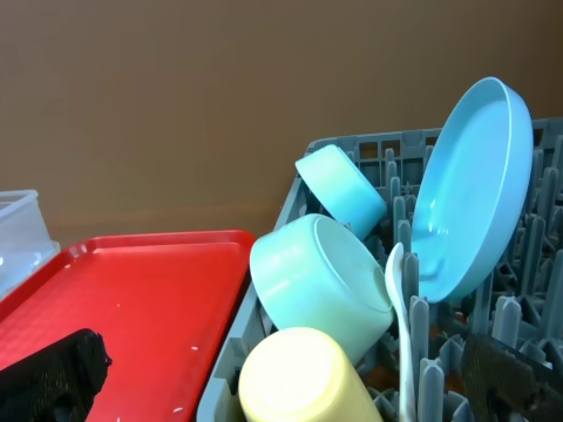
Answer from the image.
Q1. Need depth of the surface at <181, 133> from the camera. Reply in plain English.
A1. 61.5 cm.

Q2. How far back from the surface at <218, 379> is the surface at <45, 158> along the optical axis? Reply in plain English.
A2. Depth difference is 47.7 cm.

Q3. Measure the surface at <116, 195> to the surface at <181, 133>, straight line. Reply in plain English.
A3. Just about 18.4 cm.

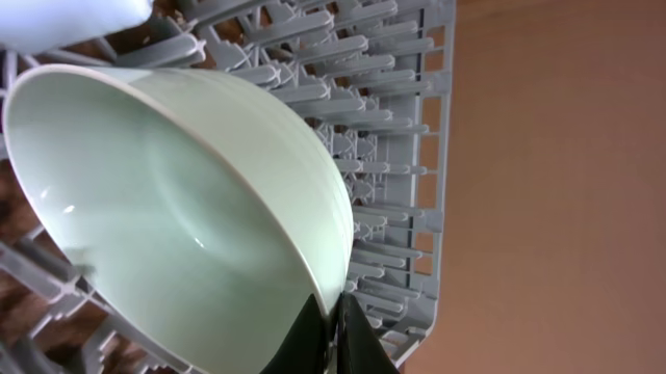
Q4. Need depth of the surface at <224, 336> from the camera. Reply in plain English.
A4. 13.9 cm.

Q5. Measure the surface at <569, 61> to the surface at <493, 128>, straight line. Reply in plain English.
A5. Just about 13.3 cm.

